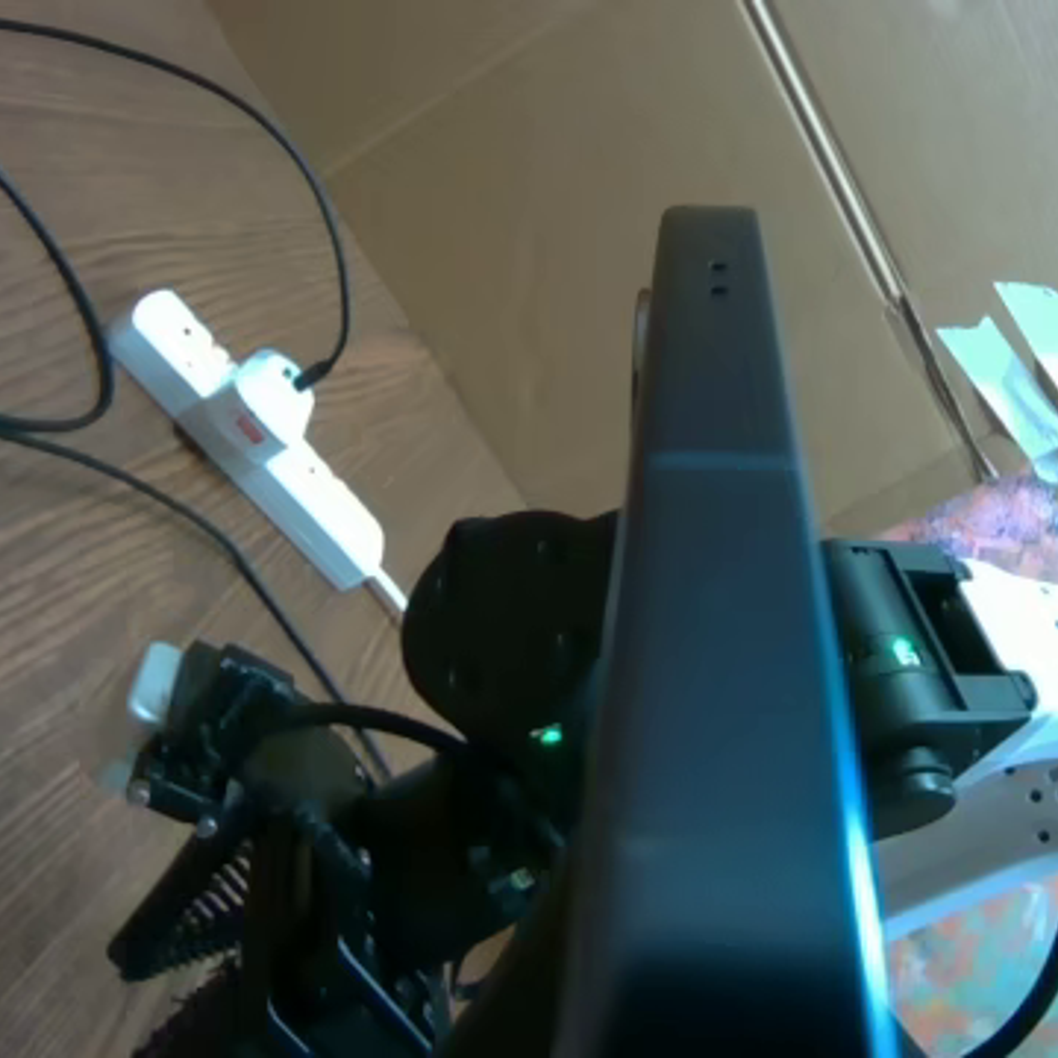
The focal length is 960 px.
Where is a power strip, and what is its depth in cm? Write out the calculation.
Position in the image: (236, 407)
Opposite edges: (144, 300), (384, 547)
Size in pixels = sqrt((384 - 144)**2 + (547 - 300)**2) = 344 px
Physical size ~ 20.1 cm
Distance = focal length * physical size / size in pixels = 960 * 20.1 / 344 = 56.1 cm
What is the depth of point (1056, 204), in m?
0.911
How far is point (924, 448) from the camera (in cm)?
100.4
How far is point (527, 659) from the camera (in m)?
0.222
